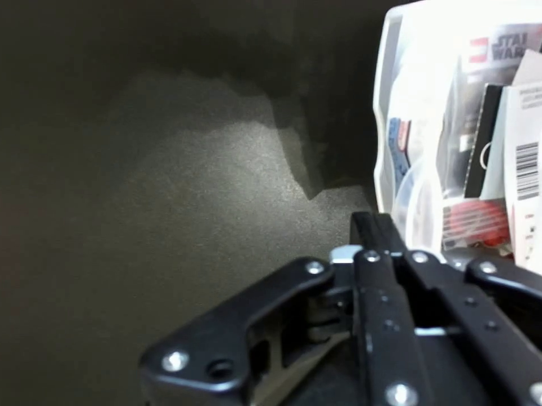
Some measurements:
From the lens, pixel (349, 360) is about 87 mm away.
Weighing pixel (525, 323) against pixel (219, 126) for camera distance, the nearer is pixel (525, 323).
From the lens, pixel (196, 236) is about 317 mm away.
